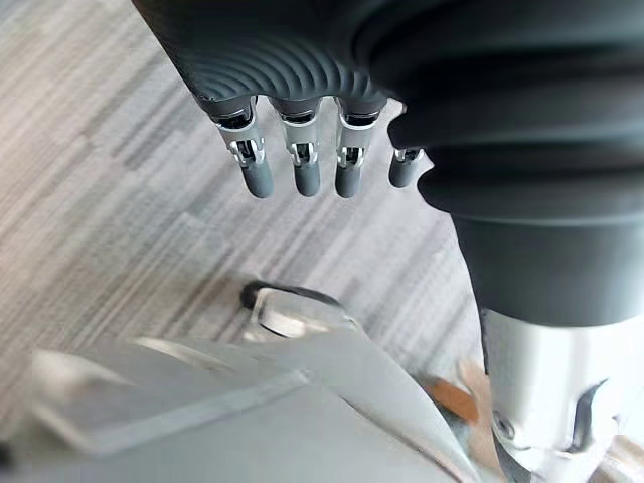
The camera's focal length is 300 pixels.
The surface at (x=131, y=256) sits 48cm from the camera.
Of the surface at (x=93, y=303) and the surface at (x=303, y=378), the camera is closer to the surface at (x=303, y=378).
The Euclidean distance from the surface at (x=281, y=191) to the surface at (x=303, y=378) measures 40cm.
The surface at (x=292, y=392) sits 18cm from the camera.
